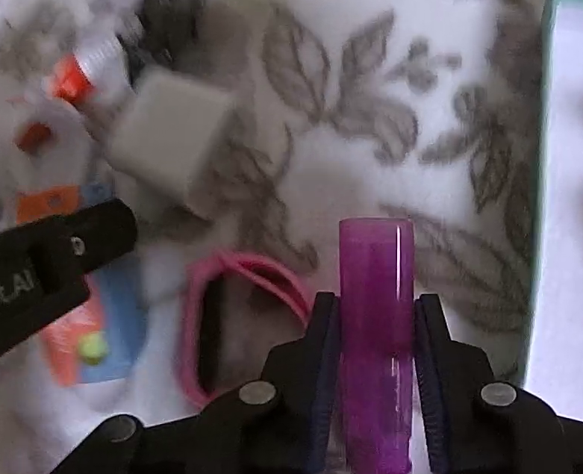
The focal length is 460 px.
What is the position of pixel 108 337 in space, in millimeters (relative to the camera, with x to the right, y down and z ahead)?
(-64, 35, 148)

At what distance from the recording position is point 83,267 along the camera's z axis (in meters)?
0.128

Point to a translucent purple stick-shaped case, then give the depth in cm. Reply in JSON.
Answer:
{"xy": [375, 257], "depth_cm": 11.4}

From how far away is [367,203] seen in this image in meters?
0.150

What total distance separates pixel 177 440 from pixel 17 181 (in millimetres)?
185

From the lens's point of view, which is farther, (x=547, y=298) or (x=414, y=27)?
(x=414, y=27)

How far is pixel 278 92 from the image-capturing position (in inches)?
6.62

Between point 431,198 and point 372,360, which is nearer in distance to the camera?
point 372,360

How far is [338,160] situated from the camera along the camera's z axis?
15.6 cm

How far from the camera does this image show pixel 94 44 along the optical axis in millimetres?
185

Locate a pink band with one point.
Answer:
(207,332)

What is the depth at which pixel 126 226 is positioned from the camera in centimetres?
15.0

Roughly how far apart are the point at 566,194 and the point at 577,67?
5.0 cm

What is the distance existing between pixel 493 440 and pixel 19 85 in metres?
0.272

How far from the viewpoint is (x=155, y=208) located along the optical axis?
17.5cm

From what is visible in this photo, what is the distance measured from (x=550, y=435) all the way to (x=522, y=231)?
8.5 cm

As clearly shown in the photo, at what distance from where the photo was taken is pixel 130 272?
0.168 m

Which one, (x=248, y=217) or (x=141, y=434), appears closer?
(x=141, y=434)

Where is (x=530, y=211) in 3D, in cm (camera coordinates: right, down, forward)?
(7.7, -0.7, 13.4)
